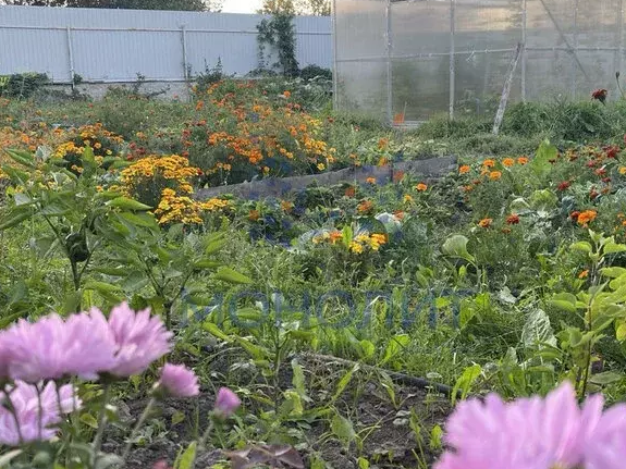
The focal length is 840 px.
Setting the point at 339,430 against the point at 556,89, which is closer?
the point at 339,430

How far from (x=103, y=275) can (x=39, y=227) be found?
1.29 m

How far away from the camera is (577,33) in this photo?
11809mm

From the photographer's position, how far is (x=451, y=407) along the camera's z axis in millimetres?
2076

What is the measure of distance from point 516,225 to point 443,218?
942mm

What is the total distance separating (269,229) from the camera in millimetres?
4771

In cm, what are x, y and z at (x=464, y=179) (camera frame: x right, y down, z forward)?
(103, -38, 572)

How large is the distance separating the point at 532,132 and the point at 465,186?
543 cm

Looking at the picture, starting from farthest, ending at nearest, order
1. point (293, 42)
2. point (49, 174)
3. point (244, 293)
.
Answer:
point (293, 42)
point (244, 293)
point (49, 174)

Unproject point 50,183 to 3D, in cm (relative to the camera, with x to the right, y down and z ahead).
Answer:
(-67, -13, 218)

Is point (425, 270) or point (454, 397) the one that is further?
point (425, 270)

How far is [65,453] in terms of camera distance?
864mm

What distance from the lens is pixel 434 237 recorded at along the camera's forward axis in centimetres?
420

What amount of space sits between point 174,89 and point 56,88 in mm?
2699

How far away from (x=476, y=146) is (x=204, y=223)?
5891mm

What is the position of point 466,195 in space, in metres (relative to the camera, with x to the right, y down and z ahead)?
(0.94, -0.24, 5.16)

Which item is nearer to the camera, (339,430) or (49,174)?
(339,430)

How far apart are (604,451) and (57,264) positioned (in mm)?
2607

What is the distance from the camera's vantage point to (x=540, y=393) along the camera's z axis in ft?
6.92

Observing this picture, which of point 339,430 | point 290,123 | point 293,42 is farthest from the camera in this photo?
point 293,42

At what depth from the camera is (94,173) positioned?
2086 millimetres

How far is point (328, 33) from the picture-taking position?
21.0m

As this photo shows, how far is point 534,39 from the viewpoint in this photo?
37.0 ft
